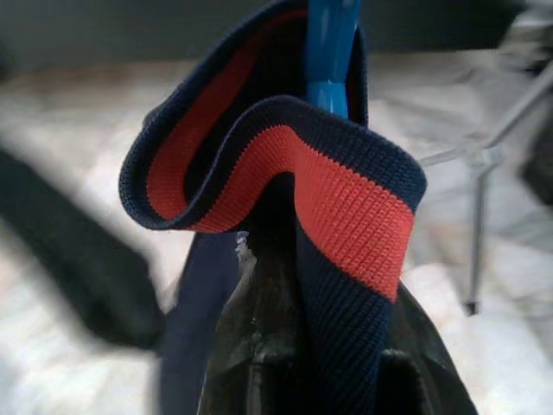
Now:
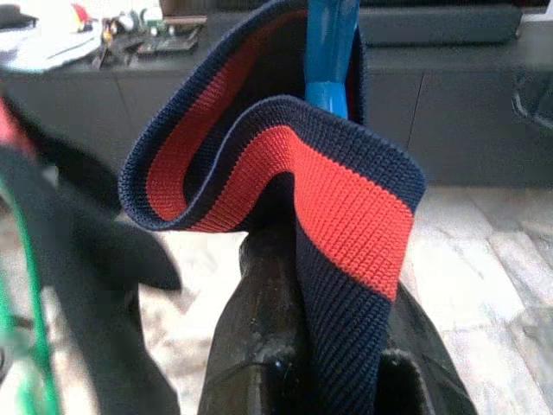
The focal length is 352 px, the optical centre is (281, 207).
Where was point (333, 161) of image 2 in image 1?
moved
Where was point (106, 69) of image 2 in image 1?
out of view
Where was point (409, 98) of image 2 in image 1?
out of view
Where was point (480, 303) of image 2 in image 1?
hidden
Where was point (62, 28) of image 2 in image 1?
out of view
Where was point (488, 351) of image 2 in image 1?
hidden
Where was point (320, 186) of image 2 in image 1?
moved
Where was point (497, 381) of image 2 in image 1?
hidden
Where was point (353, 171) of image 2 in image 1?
moved
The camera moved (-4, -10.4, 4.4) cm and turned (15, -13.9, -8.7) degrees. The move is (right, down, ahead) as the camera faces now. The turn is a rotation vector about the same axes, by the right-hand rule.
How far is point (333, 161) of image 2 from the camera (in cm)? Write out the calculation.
Match in image 1: it moved, so can't triangulate
Depth ≈ 5.5 cm
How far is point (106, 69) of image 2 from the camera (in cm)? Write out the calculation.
Match in image 1: out of view, so can't triangulate
Depth ≈ 87.9 cm
